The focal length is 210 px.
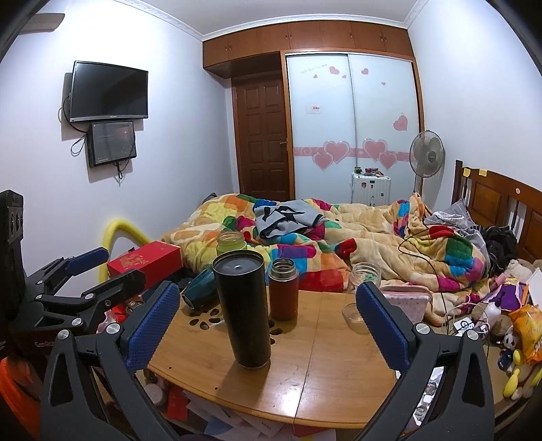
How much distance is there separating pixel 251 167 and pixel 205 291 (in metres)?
2.81

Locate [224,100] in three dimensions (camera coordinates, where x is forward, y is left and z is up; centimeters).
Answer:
(267.5, 61.5, 185.3)

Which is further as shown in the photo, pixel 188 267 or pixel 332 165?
pixel 332 165

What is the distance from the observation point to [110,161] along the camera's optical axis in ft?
3.56

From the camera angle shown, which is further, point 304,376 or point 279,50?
point 279,50

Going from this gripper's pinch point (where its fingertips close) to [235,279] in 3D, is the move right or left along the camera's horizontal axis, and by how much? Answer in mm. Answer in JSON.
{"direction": "left", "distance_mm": 35}

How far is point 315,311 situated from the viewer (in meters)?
0.43

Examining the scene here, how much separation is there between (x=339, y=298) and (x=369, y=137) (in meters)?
2.05

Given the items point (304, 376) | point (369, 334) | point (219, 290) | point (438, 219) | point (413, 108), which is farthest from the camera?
point (413, 108)

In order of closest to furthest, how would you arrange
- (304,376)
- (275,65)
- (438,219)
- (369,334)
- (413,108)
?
(304,376) → (369,334) → (438,219) → (413,108) → (275,65)

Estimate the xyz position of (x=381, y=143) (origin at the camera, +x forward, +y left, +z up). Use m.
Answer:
(1.884, -1.241, 0.875)

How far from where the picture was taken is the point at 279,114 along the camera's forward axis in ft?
8.70

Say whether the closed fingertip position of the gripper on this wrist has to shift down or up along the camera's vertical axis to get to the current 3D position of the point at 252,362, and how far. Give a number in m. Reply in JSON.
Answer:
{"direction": "down", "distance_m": 0.181}

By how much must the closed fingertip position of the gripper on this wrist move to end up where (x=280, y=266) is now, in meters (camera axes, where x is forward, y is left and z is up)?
(0.265, -0.027, -0.043)

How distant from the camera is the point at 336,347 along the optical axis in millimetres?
329

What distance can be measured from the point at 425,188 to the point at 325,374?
2.32 m

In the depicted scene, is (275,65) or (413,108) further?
(275,65)

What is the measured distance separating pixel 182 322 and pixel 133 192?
1396mm

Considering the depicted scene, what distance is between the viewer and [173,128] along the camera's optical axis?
1762 mm

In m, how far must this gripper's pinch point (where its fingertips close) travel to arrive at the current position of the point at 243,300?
0.12

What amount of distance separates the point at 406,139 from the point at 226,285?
7.911 ft

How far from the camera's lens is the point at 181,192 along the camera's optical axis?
2012 millimetres

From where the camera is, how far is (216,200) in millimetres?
1325

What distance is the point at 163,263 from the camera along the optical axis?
2.307 ft

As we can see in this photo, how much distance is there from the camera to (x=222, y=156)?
279.0 centimetres

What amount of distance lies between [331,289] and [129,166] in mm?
1593

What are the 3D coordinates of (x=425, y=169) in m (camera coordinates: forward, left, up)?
(1.394, -1.390, 0.483)
